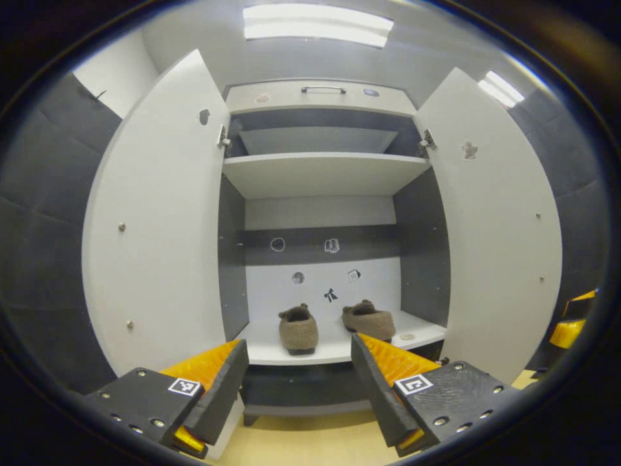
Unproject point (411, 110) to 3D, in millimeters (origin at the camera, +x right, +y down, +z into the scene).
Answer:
(287, -381, 429)

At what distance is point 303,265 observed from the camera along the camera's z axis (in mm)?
628

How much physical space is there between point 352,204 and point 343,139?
0.243 meters

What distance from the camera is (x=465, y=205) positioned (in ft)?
1.049

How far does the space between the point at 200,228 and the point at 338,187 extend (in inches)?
16.99

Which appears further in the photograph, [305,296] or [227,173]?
[305,296]

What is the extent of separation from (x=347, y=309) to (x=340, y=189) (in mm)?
391

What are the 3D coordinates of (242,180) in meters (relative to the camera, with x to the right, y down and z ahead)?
(-0.173, -0.156, 0.499)

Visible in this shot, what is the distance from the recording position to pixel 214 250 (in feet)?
1.086

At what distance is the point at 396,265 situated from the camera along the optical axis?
646 mm

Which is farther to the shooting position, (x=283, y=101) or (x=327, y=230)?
(x=327, y=230)

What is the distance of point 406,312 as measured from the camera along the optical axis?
0.575 metres

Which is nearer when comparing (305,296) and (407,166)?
(407,166)

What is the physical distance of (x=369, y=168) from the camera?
0.475 m

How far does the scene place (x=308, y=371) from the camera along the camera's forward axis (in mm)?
506

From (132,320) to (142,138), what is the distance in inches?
7.95

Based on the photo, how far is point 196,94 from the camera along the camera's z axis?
0.735ft

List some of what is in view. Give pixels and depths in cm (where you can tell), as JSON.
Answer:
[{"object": "square black-and-white marker", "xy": [184, 386]}, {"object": "shoe cabinet", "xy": [322, 97], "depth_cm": 42.2}]
